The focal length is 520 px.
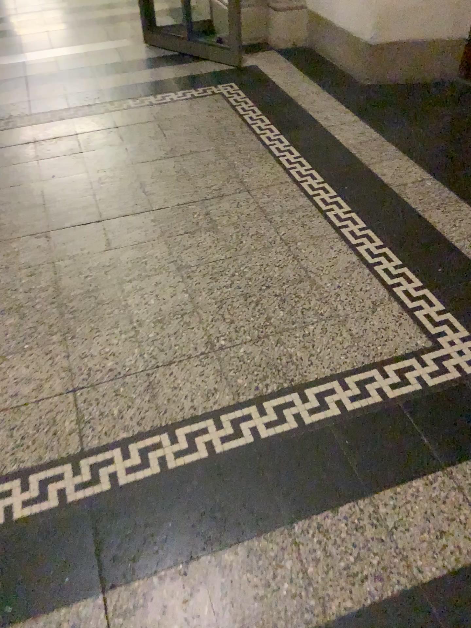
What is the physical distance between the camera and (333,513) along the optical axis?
116cm

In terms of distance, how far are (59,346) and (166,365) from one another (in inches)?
13.5

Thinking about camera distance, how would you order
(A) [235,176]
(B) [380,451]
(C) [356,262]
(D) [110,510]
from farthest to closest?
1. (A) [235,176]
2. (C) [356,262]
3. (B) [380,451]
4. (D) [110,510]

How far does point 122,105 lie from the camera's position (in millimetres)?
2867

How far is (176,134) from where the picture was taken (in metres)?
2.58

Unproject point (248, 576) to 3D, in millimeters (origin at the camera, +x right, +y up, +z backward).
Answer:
(27, -552, -1068)

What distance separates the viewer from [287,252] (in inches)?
72.8

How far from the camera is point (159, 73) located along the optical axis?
319cm

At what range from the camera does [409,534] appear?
1.11 meters

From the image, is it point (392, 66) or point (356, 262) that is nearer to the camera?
point (356, 262)

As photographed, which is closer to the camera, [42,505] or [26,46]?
[42,505]

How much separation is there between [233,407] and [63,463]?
0.44 metres

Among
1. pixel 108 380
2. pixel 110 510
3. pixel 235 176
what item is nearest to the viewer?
pixel 110 510

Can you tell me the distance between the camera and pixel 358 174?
2236mm

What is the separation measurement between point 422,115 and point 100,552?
2.47 metres

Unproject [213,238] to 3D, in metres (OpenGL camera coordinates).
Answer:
(-0.08, 0.26, -1.93)

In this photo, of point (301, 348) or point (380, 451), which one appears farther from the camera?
point (301, 348)

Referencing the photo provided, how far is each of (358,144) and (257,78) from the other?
99cm

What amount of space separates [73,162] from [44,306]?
98cm

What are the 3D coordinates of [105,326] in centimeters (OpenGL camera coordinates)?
(-40, -6, -161)

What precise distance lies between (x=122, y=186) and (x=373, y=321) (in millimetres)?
1238

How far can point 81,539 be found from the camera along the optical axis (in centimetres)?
113

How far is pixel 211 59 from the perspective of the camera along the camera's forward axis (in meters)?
3.32
